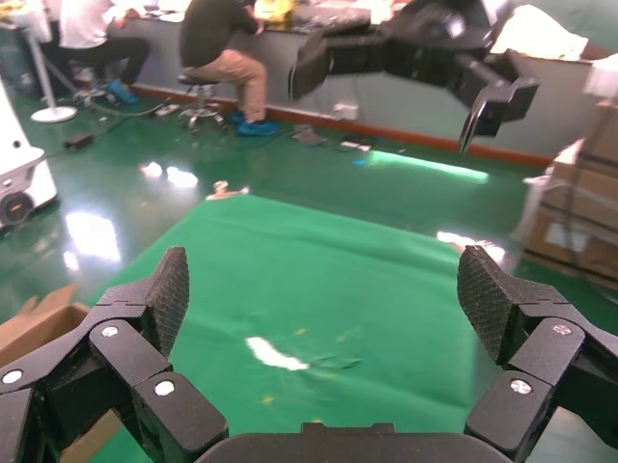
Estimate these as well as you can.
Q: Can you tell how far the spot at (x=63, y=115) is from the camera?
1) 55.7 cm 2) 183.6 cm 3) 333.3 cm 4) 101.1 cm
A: 3) 333.3 cm
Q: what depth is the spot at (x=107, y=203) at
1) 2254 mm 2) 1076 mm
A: 1) 2254 mm
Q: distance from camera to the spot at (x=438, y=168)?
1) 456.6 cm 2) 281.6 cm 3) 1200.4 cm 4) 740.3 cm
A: 2) 281.6 cm
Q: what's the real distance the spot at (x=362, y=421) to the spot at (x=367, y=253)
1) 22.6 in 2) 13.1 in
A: 2) 13.1 in
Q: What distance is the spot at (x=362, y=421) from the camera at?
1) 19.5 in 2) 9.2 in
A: 1) 19.5 in
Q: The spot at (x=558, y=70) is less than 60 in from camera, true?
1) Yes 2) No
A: 2) No
